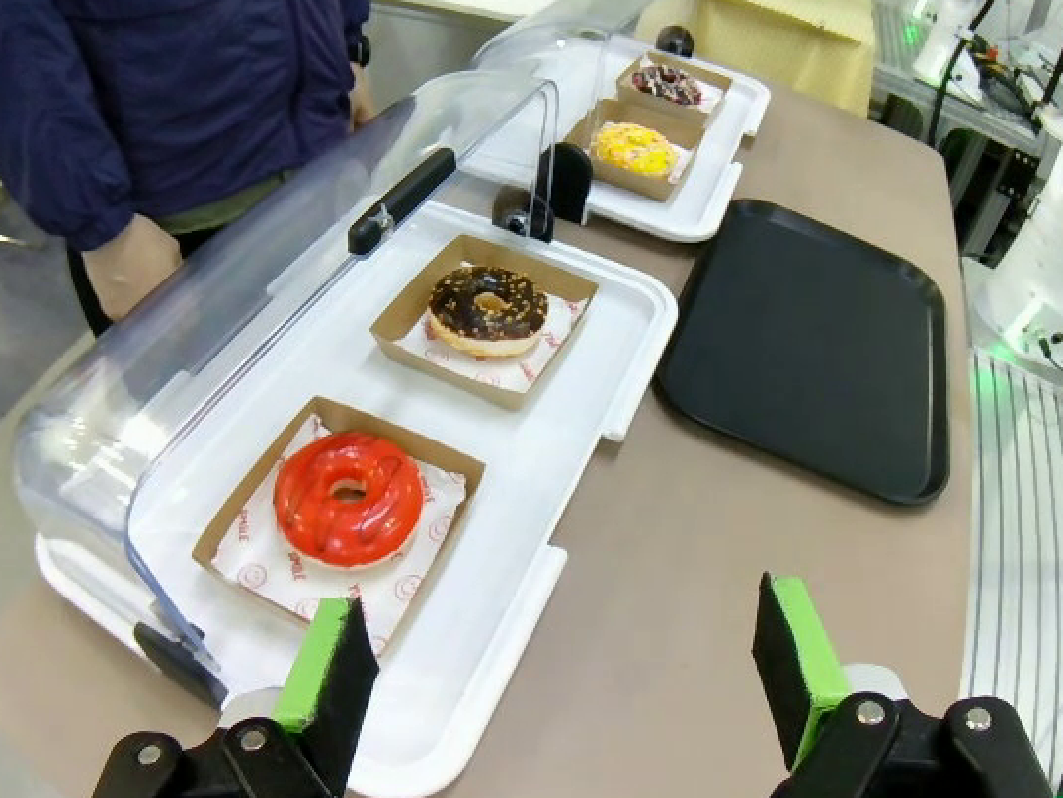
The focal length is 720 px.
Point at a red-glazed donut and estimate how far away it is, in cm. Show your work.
Pixel: (334, 530)
Opposite edges: (273, 499), (421, 499)
Size in the image = 421 - 273 = 148 px
Actual size ≈ 9.1 cm
Distance from the camera = focal length · actual size / size in the image = 720 · 9.1 / 148 = 44.3 cm
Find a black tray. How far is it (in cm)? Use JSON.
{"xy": [809, 346], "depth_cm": 60.2}
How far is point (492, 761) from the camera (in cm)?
35.6
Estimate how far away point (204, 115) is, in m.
0.581
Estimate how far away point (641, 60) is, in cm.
91.8
